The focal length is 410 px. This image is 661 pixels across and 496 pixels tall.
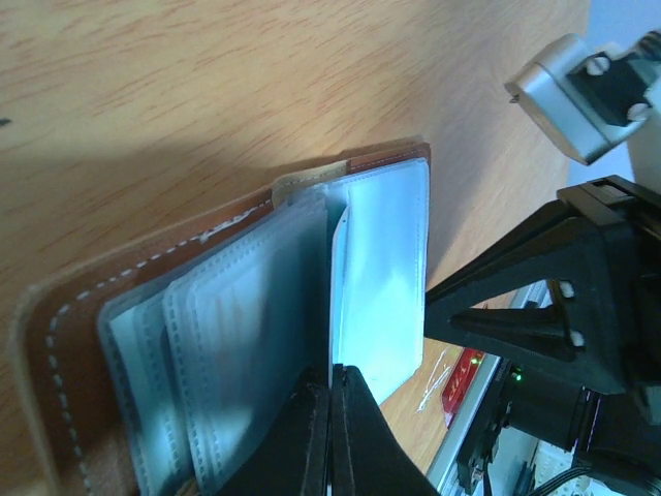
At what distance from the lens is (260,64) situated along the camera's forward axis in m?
0.096

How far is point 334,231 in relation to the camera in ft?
0.362

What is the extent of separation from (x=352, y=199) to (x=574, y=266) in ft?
0.278

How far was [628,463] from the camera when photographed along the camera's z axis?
30.2cm

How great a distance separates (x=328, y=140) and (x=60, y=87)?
7.1cm

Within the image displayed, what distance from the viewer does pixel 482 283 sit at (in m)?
0.164

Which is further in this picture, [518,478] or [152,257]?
[518,478]

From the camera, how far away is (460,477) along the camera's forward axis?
1.133ft

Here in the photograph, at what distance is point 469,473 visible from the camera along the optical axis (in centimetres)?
33.4

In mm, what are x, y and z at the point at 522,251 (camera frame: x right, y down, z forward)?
(77, 3, 159)

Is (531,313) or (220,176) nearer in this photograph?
(220,176)

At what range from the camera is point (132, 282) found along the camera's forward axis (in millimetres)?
75

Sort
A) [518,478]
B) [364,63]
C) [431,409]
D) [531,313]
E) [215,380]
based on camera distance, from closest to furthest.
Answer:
[215,380] < [364,63] < [531,313] < [431,409] < [518,478]

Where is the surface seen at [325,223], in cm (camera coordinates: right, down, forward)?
(0.0, -0.6, 10.9)

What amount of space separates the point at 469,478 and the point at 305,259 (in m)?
0.330

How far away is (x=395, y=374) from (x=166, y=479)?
104 millimetres

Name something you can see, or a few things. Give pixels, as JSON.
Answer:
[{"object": "thin card", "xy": [336, 300]}]

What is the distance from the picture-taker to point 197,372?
0.082 m
